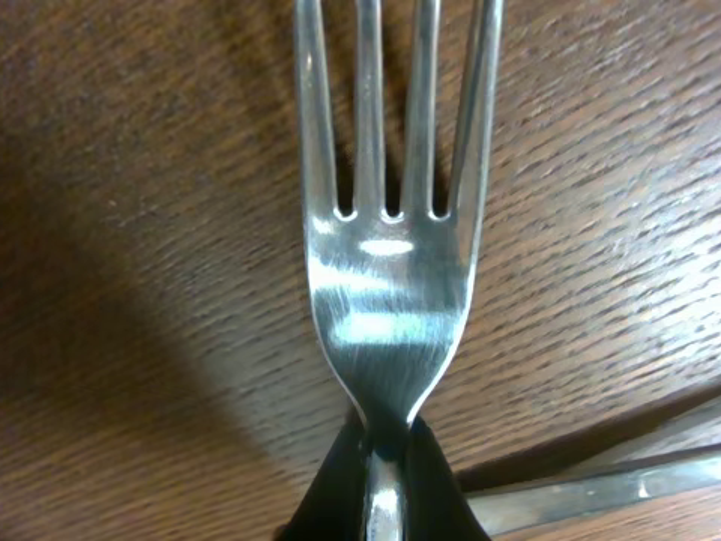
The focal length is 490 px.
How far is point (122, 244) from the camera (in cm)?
7.9
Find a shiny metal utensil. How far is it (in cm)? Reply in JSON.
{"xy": [392, 263], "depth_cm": 7.5}
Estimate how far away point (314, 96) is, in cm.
6.7
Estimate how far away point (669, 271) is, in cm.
7.8
